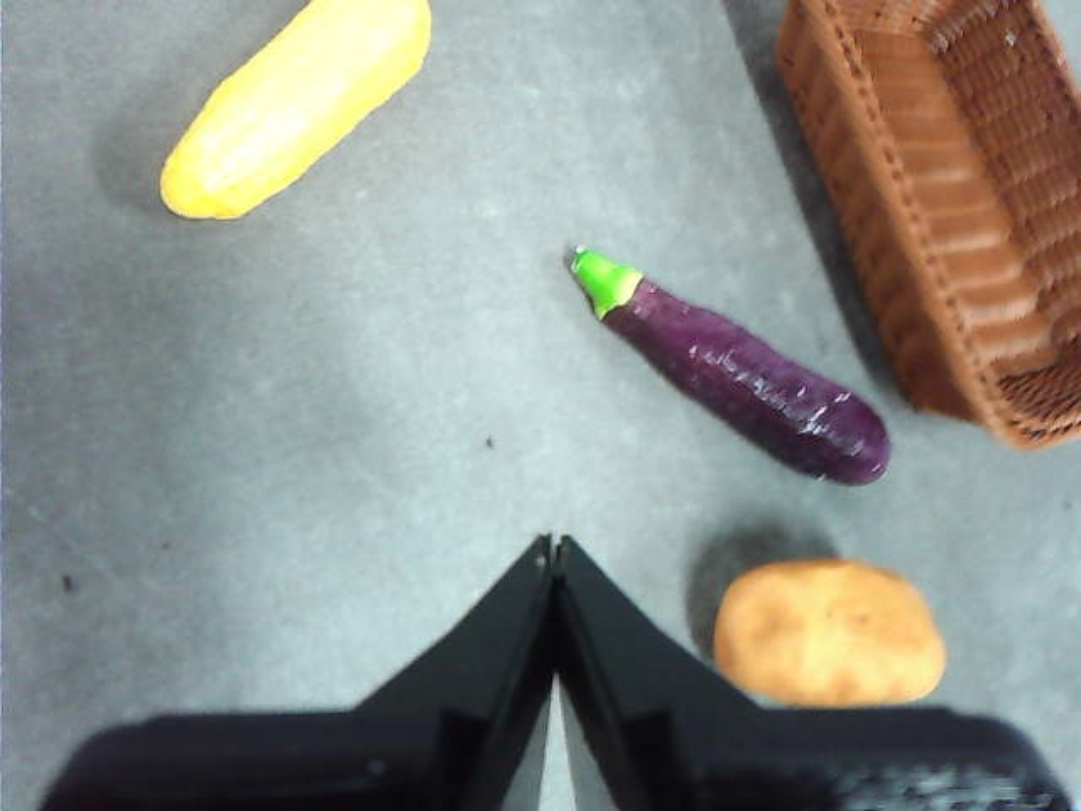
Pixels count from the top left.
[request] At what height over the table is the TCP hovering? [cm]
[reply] 15.5 cm.
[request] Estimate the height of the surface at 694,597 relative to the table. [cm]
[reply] 0.0 cm.
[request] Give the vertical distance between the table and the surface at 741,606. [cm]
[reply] 2.9 cm.
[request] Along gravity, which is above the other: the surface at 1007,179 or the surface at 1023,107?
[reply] The surface at 1023,107.
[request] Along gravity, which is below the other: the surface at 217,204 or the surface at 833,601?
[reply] The surface at 217,204.
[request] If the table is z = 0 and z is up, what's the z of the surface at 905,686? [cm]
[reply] 5.3 cm.
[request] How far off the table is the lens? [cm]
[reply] 27.9 cm.
